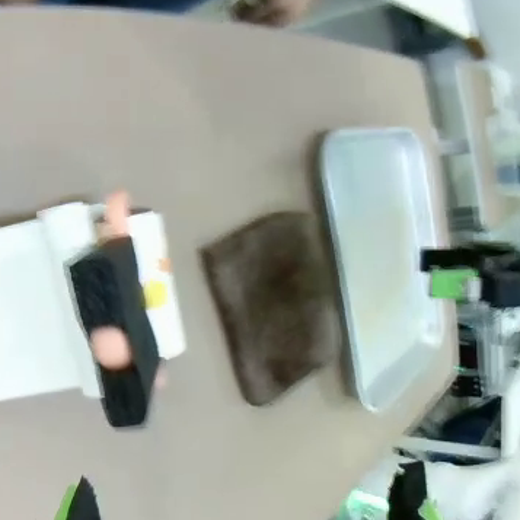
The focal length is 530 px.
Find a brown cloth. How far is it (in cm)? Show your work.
Pixel: (268, 274)
Edge pixels: (254, 222), (300, 379)
Size in pixels = sqrt((300 - 254)^2 + (379 - 222)^2) = 164 px
Actual size ≈ 16.6 cm
Depth = focal length * actual size / size in pixels = 530 * 16.6 / 164 = 53.6 cm
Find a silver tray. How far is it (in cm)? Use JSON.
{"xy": [376, 179], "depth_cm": 69.4}
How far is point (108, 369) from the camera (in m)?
0.230
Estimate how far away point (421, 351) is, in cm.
79.2
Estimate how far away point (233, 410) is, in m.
0.501
